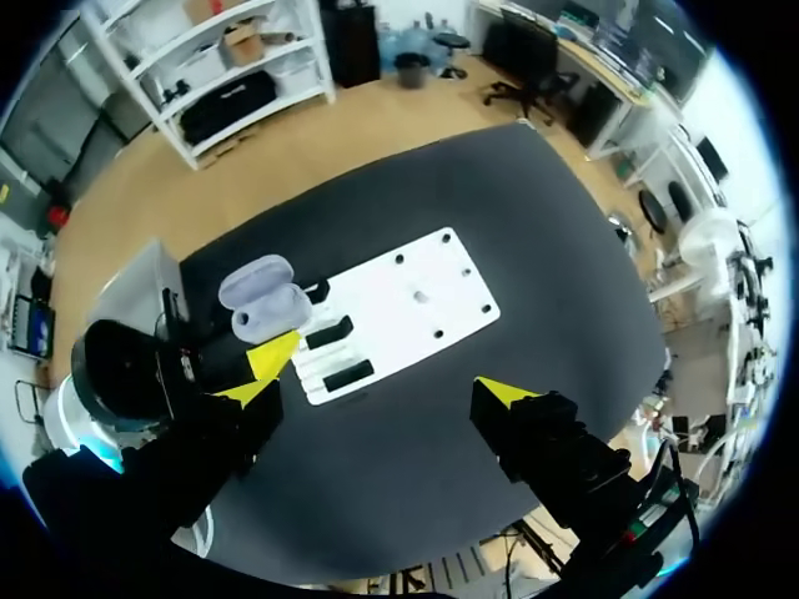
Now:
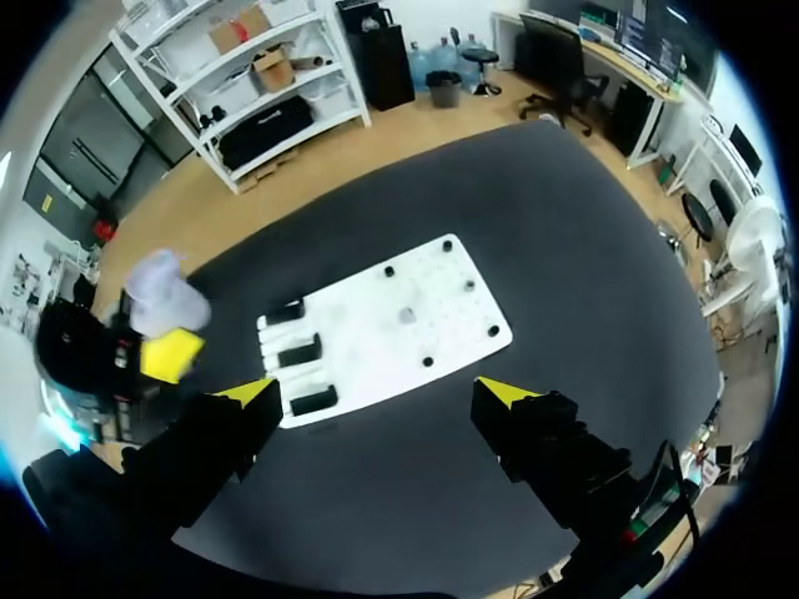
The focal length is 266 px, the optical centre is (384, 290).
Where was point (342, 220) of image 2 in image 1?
[349, 209]
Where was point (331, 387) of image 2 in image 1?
[365, 361]
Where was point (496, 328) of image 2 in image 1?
[488, 307]
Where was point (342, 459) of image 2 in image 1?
[373, 423]
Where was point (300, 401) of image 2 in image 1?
[333, 377]
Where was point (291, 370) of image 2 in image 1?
[319, 350]
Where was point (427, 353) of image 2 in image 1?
[438, 327]
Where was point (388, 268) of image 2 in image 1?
[399, 256]
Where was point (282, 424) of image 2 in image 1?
[312, 403]
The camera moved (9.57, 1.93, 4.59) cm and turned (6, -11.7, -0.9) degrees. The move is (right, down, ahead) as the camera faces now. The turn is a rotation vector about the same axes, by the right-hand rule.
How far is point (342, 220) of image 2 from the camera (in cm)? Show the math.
Same point in image 1: (349, 209)
Lens distortion: small
With the camera's turn undone = (349, 209) rotated by (-6, 11.7, 0.9) degrees = (405, 239)
Parallax in x = 405 - 342 = 63 px
Pixels from centre = 405 - 384 = 21 px
Depth = (focal length * move right - pixels from centre * move ahead) / parallax = (266 * 9.57 - 21 * 4.59) / 63 = (2545.62 - 96.39) / 63 = 2449.23 / 63 = 38.9 cm
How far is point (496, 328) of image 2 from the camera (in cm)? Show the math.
Same point in image 1: (488, 307)
Lens distortion: small
With the camera's turn undone = (488, 307) rotated by (-6, 11.7, 0.9) degrees = (559, 341)
Parallax in x = 559 - 496 = 63 px
Pixels from centre = 559 - 384 = 175 px
Depth = (focal length * move right - pixels from centre * move ahead) / parallax = (266 * 9.57 - 175 * 4.59) / 63 = (2545.62 - 803.25) / 63 = 1742.37 / 63 = 27.7 cm
